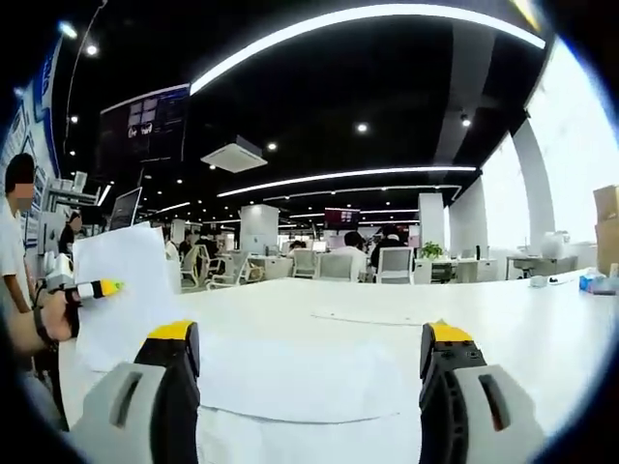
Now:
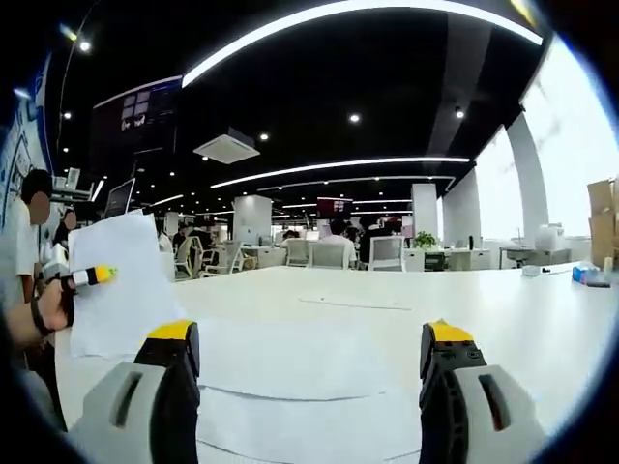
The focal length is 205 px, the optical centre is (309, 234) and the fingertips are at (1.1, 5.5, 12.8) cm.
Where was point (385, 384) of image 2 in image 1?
[398, 406]
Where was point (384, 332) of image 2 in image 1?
[394, 349]
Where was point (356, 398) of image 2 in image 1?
[367, 420]
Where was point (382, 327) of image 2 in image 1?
[392, 344]
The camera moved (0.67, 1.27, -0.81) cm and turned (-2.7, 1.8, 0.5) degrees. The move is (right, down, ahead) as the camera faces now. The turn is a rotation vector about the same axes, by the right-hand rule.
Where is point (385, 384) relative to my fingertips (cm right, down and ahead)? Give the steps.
Same point in image 1: (398, 406)
Lens distortion: too large to triangulate
Depth ≈ 17.0 cm
Right of the camera ≈ 8.4 cm
Down from the camera ≈ 16.6 cm
From the fingertips = (right, down, depth) − fingertips = (8.4, 16.6, 17.0) − (1.1, 5.5, 12.8) = (7.3, 11.1, 4.2) cm
Between the fingers? no
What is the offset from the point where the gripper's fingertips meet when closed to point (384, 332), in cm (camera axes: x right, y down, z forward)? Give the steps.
Same point in image 1: (394, 349)
Lens distortion: too large to triangulate
Depth ≈ 31.3 cm
Right of the camera ≈ 13.1 cm
Down from the camera ≈ 17.2 cm
From the fingertips = (right, down, depth) − fingertips = (13.1, 17.2, 31.3) − (1.1, 5.5, 12.8) = (12.0, 11.7, 18.5) cm
Between the fingers? no
